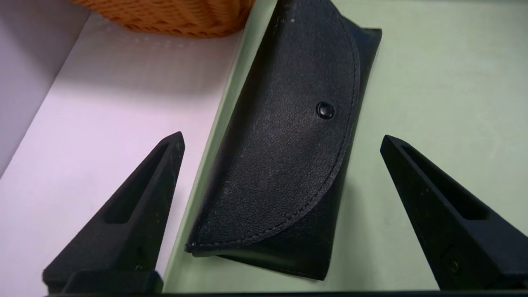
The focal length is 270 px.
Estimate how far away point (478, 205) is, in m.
0.079
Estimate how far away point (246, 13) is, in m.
0.201
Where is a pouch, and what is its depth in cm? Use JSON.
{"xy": [288, 156], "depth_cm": 13.4}
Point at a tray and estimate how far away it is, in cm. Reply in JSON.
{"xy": [433, 83], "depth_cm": 16.9}
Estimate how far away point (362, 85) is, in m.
0.162
